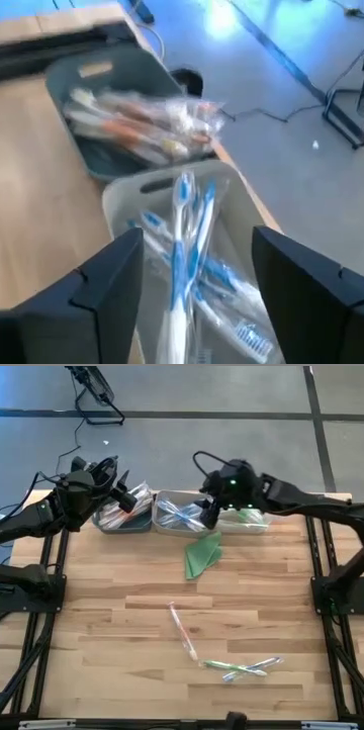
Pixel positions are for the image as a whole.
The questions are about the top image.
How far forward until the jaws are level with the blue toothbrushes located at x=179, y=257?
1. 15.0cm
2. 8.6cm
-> 1
